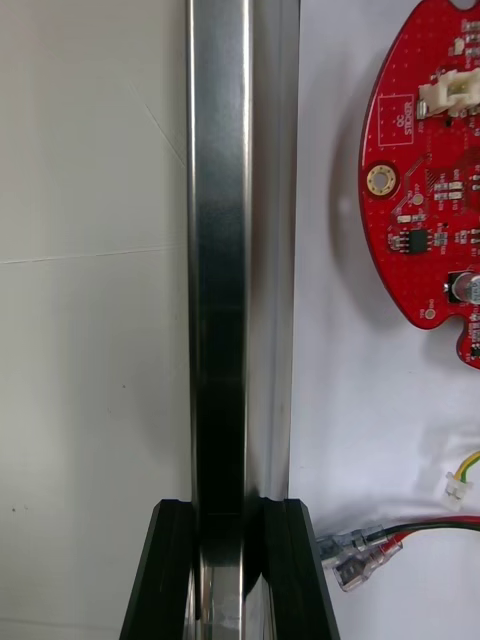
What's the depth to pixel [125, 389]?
10.9 cm, roughly.
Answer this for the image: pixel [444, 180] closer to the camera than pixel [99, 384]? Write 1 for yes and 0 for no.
1
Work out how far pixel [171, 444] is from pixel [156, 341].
About 3.1 cm apart.
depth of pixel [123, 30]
Approximately 8.9 cm.
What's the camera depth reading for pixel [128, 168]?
Maybe 9.5 cm.
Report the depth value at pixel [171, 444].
Depth: 11.2 cm.
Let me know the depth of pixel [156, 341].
Close to 10.5 cm.
